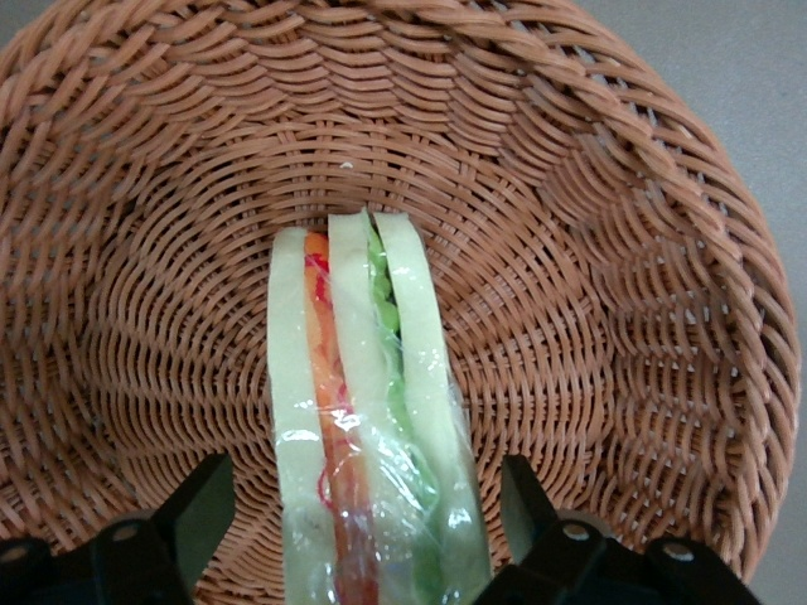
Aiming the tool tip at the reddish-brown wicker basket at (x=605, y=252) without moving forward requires 3.2 in right and 2.8 in up.
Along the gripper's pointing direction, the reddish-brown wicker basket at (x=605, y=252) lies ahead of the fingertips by 0.6 in.
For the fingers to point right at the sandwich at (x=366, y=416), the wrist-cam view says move up.
